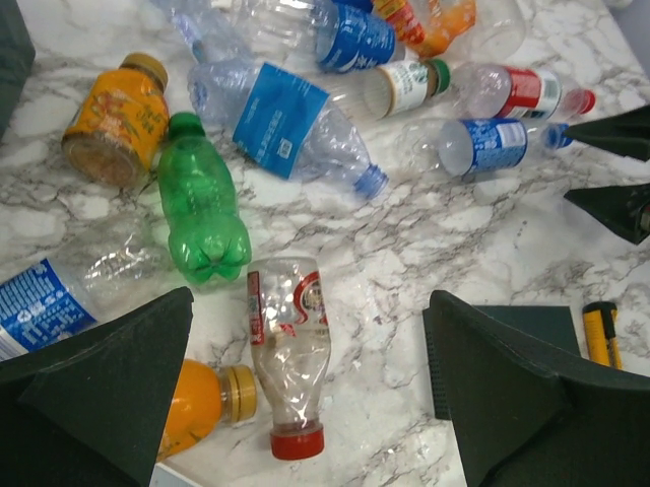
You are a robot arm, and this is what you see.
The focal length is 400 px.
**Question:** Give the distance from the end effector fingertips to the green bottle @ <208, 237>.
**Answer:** 6.3 inches

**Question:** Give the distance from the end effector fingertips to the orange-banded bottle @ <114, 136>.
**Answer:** 9.2 inches

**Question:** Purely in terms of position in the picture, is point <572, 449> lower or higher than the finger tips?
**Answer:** lower

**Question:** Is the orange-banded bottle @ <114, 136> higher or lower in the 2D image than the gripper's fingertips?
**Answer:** higher

